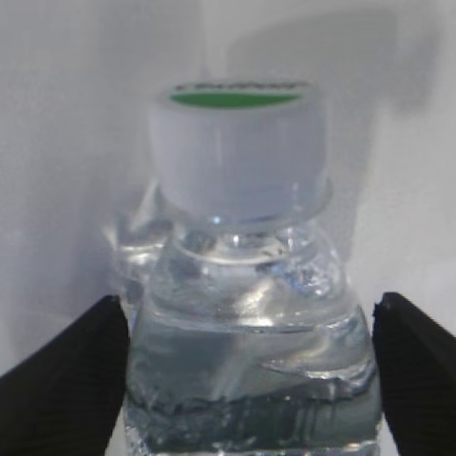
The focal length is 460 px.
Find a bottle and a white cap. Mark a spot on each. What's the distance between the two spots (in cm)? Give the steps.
Bottle: pixel (242, 197), depth ≈ 11.9 cm
White cap: pixel (237, 144), depth ≈ 11.4 cm
Offset in the image plane ≈ 1.3 cm
Depth offset = 11.9 − 11.4 = 0.5 cm
Total distance = √(offset in the image plane² + depth offset²) = √(1.3² + 0.5²) = 1.4 cm
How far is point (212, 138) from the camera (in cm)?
11.2
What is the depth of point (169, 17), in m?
0.10
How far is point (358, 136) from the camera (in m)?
0.13
